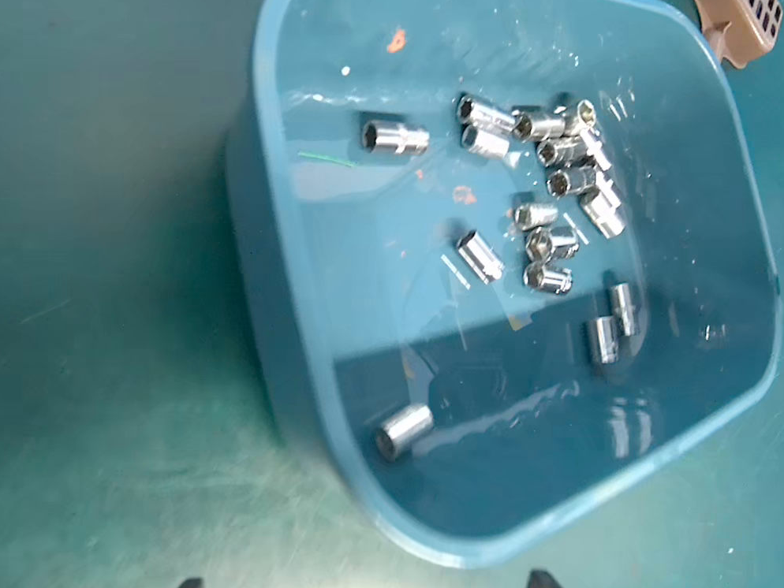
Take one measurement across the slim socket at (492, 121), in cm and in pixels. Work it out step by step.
Physical size ≈ 2.9 cm
Opposite edges: (457, 105), (512, 130)
Size in the image = √((512 − 457)² + (130 − 105)²) = 60 px
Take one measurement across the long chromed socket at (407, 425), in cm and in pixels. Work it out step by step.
Physical size ≈ 2.5 cm
Opposite edges: (378, 450), (428, 408)
Size in the image = √((428 − 378)² + (450 − 408)²) = 65 px
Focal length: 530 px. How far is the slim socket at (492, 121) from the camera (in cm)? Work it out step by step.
Depth = focal length × physical size ÷ size in the image = 530 × 2.9 ÷ 60 = 25.6 cm
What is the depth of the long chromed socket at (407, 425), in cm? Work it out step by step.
Depth = focal length × physical size ÷ size in the image = 530 × 2.5 ÷ 65 = 20.4 cm
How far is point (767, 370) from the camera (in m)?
0.23
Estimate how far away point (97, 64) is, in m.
0.16
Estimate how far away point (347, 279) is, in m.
0.20
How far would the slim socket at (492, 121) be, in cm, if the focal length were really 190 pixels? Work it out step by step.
Depth = focal length × physical size ÷ size in the image = 190 × 2.9 ÷ 60 = 9.2 cm
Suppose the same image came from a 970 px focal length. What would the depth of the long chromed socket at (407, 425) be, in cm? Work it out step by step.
Depth = focal length × physical size ÷ size in the image = 970 × 2.5 ÷ 65 = 37.3 cm
